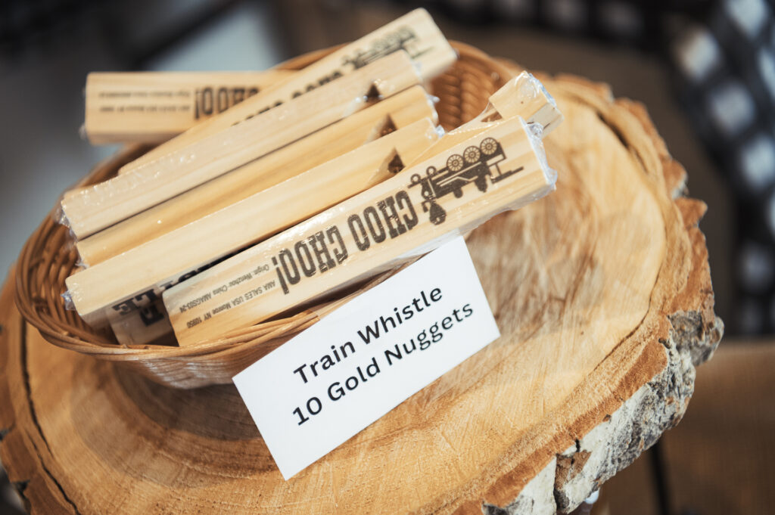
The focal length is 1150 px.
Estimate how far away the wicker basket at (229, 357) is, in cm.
41.4
